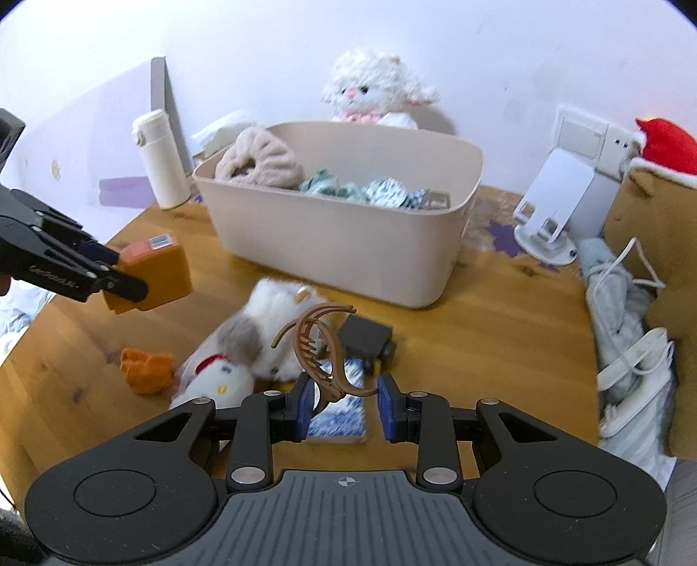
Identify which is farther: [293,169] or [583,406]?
[293,169]

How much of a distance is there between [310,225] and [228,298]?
12.6 centimetres

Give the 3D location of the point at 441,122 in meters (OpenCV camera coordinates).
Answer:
(0.155, -0.286, 0.449)

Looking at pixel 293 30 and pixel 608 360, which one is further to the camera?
pixel 293 30

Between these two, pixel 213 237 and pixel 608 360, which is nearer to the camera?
pixel 608 360

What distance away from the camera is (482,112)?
0.406 meters

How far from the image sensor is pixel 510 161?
1.430 feet

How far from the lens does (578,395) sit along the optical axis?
0.225m

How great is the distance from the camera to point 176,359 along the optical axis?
0.913 feet

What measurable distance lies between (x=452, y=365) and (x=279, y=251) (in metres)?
0.195

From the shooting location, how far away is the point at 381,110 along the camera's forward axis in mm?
376

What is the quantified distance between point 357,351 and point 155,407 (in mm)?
184

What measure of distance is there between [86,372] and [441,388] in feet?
1.141

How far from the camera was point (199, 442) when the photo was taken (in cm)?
6.8

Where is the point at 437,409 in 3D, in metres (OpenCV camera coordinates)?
(0.026, 0.030, 0.084)

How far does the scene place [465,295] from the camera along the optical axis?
0.309 metres

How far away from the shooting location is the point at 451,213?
0.737 feet

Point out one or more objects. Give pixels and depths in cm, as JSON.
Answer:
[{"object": "lamb plush", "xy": [375, 94], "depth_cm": 36.4}, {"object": "blue tissue pack", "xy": [340, 414], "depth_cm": 21.9}, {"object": "phone stand", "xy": [553, 213], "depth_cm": 31.6}, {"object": "black box", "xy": [364, 335], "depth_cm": 24.7}, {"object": "orange cloth", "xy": [146, 370], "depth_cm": 23.8}]
